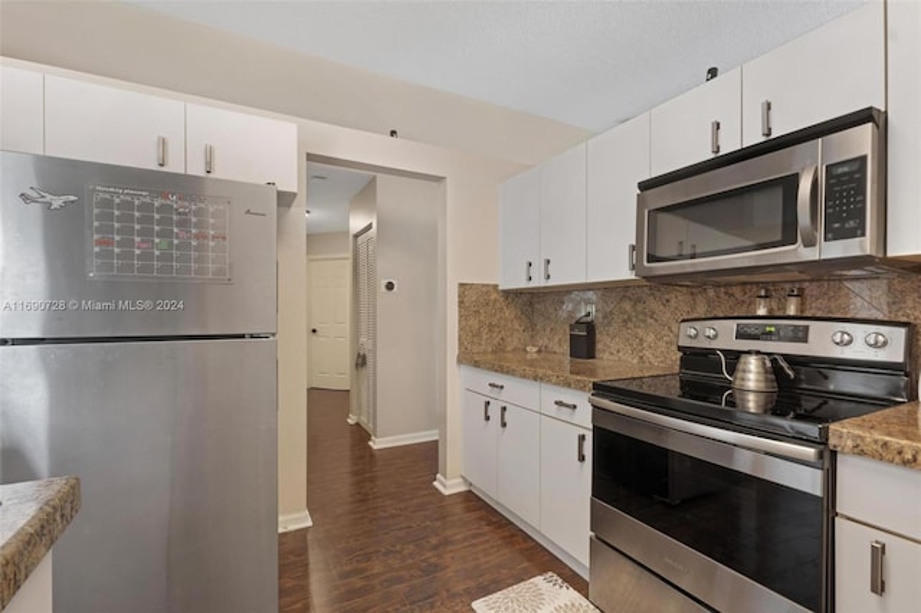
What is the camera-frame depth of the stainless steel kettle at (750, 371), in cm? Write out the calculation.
Edges: (721, 370), (795, 374)
Physical span parallel to the image plane ≈ 26.1 cm
Span in the image = √((795 − 721)² + (374 − 370)²) = 74 px
Focal length ≈ 430 px
Depth = focal length × physical span / span in the image = 430 × 26.1 / 74 = 151.7 cm
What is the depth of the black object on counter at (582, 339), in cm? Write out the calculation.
Edges: (584, 314), (584, 360)
Physical span parallel to the image plane ≈ 28.0 cm
Span in the image = 360 − 314 = 46 px
Depth = focal length × physical span / span in the image = 430 × 28.0 / 46 = 261.7 cm
